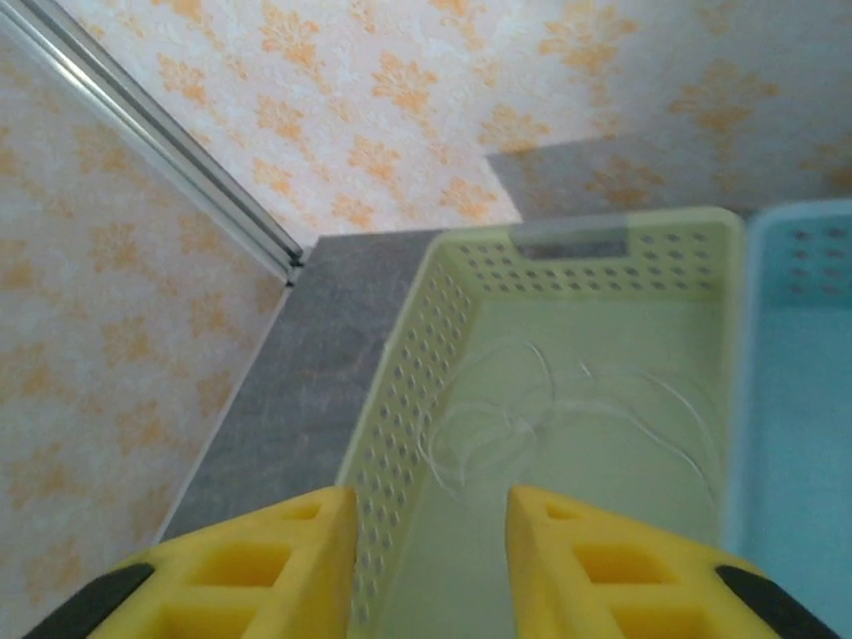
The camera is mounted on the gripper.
i need the depth for the blue basket at (791,479)
0.277 metres
Is the green basket at (631,292) located on the left relative to the gripper in this image?
no
Forward distance along the tool axis, fingertips to the green basket at (631,292)?
0.274 metres
Which way is the blue basket at (791,479) from the gripper, left or right?
right
